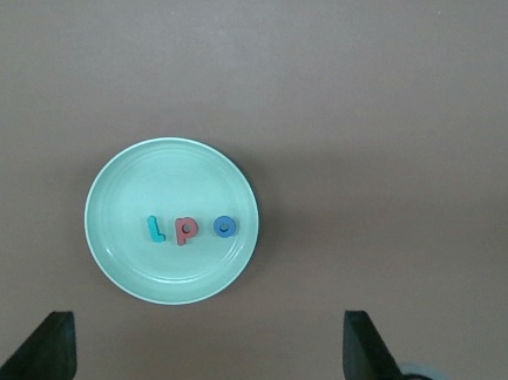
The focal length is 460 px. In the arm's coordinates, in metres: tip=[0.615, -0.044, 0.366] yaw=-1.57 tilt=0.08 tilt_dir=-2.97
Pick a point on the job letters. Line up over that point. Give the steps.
Job letters: at (190, 228)
Going straight down, the gripper lands at: (226, 148)
Error right in the picture ≈ -0.044 m
Error up in the picture ≈ -0.091 m
Picture right, in the arm's axes = (cos(yaw), sin(yaw)) = (cos(-1.57), sin(-1.57)) = (0.001, -1.000)
Picture up, in the arm's axes = (-sin(yaw), cos(yaw)) = (1.000, 0.001)
Move = error right · picture right + error up · picture up = -0.044 · (0.001, -1.000) + (-0.091) · (1.000, 0.001) = (-0.091, 0.044) m
Target = tip + move = (0.615, -0.044) + (-0.091, 0.044) = (0.524, 0.000) m
Length of the move = √((-0.091)² + 0.044²) = 0.101 m
Lined up already (within 0.02 m)? 0.101 ≥ 0.02, so no
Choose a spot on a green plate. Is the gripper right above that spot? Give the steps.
Green plate: at (124, 184)
Going straight down, the gripper lands at: (226, 148)
Error right in the picture ≈ -0.119 m
Error up in the picture ≈ -0.038 m
Picture right, in the arm's axes = (cos(yaw), sin(yaw)) = (cos(-1.57), sin(-1.57)) = (0.001, -1.000)
Picture up, in the arm's axes = (-sin(yaw), cos(yaw)) = (1.000, 0.001)
Move = error right · picture right + error up · picture up = -0.119 · (0.001, -1.000) + (-0.038) · (1.000, 0.001) = (-0.038, 0.119) m
Target = tip + move = (0.615, -0.044) + (-0.038, 0.119) = (0.577, 0.075) m
Length of the move = √((-0.038)² + 0.119²) = 0.125 m
Lined up (within 0.02 m)? 0.125 ≥ 0.02, so no
